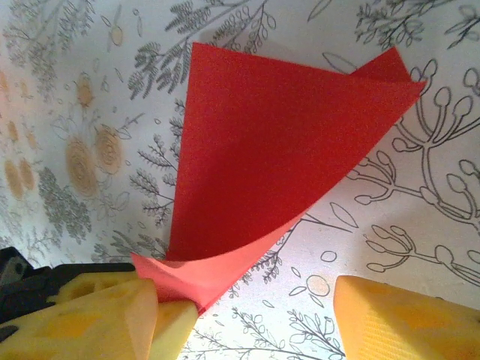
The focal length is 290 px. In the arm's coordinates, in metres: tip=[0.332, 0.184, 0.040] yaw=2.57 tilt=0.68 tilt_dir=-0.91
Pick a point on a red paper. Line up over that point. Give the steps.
Red paper: pixel (275, 130)
Going straight down, the gripper lands at: (288, 256)
Error right in the image ≈ -0.003 m
Error up in the image ≈ 0.049 m
Image right, in the arm's axes = (cos(yaw), sin(yaw)) = (cos(2.57), sin(2.57)) = (-0.841, 0.541)
Image up, in the arm's axes = (-sin(yaw), cos(yaw)) = (-0.541, -0.841)
Move = error right × image right + error up × image up = -0.003 × (-0.841, 0.541) + 0.049 × (-0.541, -0.841) = (-0.024, -0.043) m
Goal = tip + move = (0.332, 0.184) + (-0.024, -0.043) = (0.308, 0.141) m
Length of the move = √((-0.024)² + (-0.043)²) = 0.049 m
Already lined up (within 0.02 m)? 0.049 ≥ 0.02, so no
